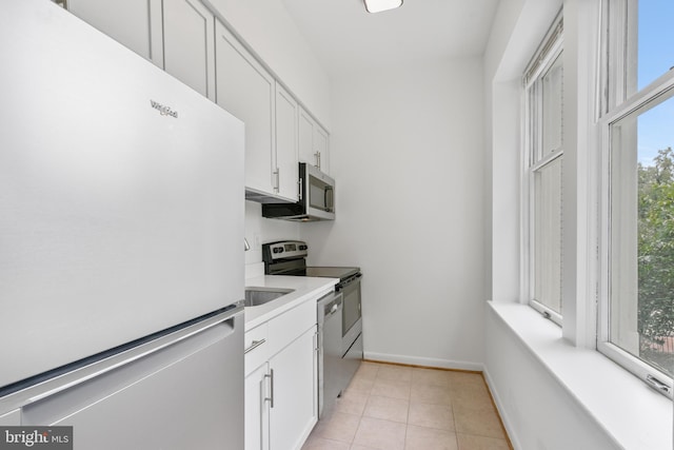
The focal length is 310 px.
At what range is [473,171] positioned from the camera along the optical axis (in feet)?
8.94

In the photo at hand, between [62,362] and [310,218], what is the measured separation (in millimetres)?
2344

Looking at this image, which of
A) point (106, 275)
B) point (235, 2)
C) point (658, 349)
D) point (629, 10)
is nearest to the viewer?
point (106, 275)

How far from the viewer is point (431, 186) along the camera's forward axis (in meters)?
2.83

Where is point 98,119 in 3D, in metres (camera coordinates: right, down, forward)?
(-0.43, -0.19, 0.55)

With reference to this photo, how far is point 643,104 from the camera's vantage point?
100 centimetres

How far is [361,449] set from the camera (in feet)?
5.74

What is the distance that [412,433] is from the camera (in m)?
1.89

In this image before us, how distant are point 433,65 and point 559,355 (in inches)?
100

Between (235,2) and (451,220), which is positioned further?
(451,220)

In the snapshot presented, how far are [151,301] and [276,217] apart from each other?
173cm

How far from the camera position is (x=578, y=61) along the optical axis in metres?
1.25

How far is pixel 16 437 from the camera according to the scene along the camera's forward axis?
0.45 m

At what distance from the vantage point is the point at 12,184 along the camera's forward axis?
1.42ft

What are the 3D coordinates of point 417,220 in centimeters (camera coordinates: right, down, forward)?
(75, -4, 286)

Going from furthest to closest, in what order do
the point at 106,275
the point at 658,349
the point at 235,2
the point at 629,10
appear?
1. the point at 235,2
2. the point at 629,10
3. the point at 658,349
4. the point at 106,275

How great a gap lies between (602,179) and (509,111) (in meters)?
1.29

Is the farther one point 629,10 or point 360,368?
point 360,368

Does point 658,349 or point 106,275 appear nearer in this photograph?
point 106,275

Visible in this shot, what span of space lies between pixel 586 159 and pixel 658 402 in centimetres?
86

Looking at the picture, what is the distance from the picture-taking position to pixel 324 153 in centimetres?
294

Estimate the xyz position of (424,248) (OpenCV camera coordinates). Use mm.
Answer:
(812, 214, 2840)

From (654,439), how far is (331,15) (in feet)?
8.51
